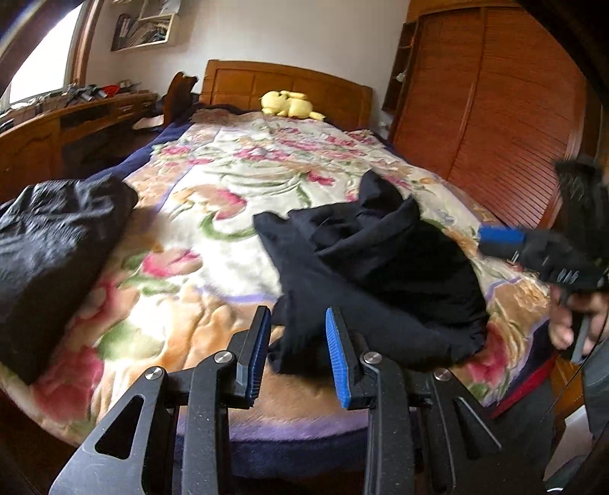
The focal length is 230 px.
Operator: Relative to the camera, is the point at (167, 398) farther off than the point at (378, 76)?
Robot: No
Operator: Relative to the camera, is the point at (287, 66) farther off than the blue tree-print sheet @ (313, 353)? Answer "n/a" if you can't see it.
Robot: n/a
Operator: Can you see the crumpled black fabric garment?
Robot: Yes
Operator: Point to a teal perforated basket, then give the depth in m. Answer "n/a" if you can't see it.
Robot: n/a
